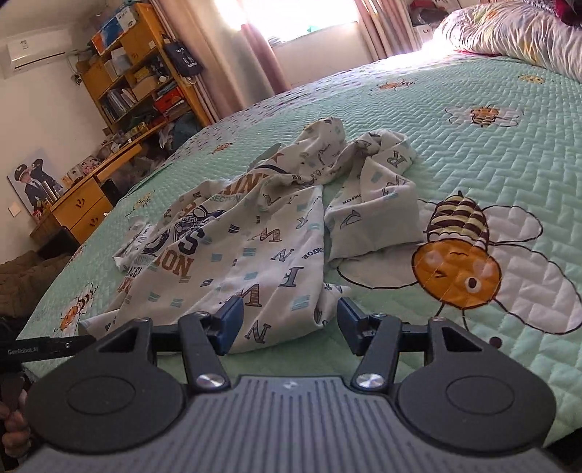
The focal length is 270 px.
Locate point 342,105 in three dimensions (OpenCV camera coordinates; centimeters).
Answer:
(12.0, -32.6, 60.3)

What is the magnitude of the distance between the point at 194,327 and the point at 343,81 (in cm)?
119.4

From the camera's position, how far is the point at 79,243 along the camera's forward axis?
1.288 m

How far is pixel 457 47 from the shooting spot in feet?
2.732

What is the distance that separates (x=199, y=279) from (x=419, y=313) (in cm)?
16.5

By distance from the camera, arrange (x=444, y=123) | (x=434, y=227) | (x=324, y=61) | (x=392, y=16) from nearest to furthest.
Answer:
(x=434, y=227) < (x=444, y=123) < (x=392, y=16) < (x=324, y=61)

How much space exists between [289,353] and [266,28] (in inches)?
106.69

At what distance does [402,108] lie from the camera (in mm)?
410

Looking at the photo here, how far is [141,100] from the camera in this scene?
197.8 centimetres

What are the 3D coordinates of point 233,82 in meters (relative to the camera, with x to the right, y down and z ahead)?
(-0.516, -1.358, 2.043)

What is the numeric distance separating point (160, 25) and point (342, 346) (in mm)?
2816

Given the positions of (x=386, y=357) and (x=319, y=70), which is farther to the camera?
(x=319, y=70)

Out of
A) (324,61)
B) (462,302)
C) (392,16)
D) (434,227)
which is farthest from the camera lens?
(324,61)

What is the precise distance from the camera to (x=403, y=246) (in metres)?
0.176

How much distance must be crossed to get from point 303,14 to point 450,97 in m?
2.488

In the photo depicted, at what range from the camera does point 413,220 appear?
0.176 m

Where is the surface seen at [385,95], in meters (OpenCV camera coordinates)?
(0.210, -0.326, 0.534)

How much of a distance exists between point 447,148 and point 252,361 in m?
0.279

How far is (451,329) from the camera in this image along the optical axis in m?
0.073

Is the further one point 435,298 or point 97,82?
point 97,82

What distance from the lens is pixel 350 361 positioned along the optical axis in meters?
0.130

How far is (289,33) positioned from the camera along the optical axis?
207.0cm

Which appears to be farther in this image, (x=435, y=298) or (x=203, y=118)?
(x=203, y=118)
